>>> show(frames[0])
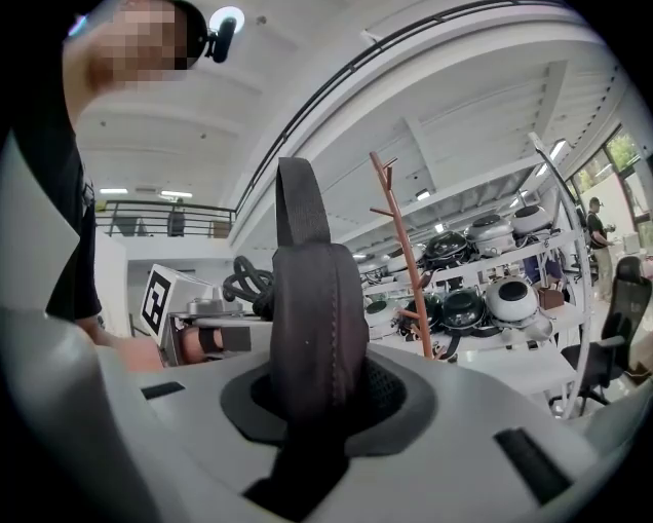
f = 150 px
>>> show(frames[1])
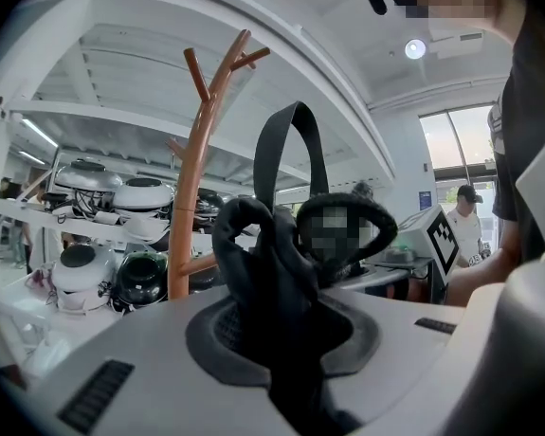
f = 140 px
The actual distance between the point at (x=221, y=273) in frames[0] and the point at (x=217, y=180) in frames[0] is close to 2.93 m.
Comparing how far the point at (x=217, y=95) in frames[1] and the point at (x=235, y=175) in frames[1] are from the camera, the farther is the point at (x=235, y=175) in frames[1].
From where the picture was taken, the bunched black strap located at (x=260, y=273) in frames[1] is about 0.08 m away.
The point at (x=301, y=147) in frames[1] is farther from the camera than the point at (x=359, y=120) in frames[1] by 0.84 m.
